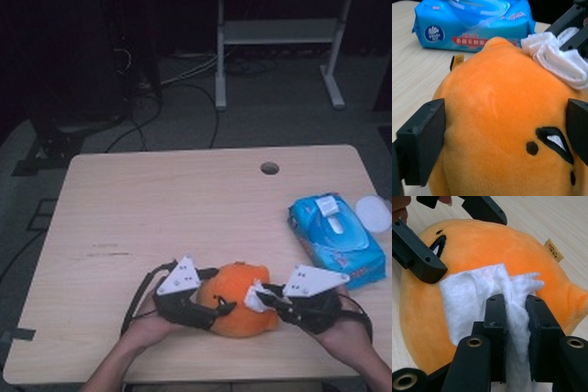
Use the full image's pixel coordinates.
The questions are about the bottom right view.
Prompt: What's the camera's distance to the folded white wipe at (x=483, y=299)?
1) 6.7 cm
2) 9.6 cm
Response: 2) 9.6 cm

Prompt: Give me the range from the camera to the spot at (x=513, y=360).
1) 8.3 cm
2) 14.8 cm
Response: 1) 8.3 cm

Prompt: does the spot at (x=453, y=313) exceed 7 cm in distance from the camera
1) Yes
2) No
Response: 1) Yes

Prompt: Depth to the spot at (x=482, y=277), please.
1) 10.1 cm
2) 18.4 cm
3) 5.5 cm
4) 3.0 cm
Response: 1) 10.1 cm

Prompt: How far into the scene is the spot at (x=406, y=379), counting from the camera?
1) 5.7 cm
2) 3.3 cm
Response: 1) 5.7 cm

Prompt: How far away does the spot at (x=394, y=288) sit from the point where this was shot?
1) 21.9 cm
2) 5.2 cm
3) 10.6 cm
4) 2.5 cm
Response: 1) 21.9 cm

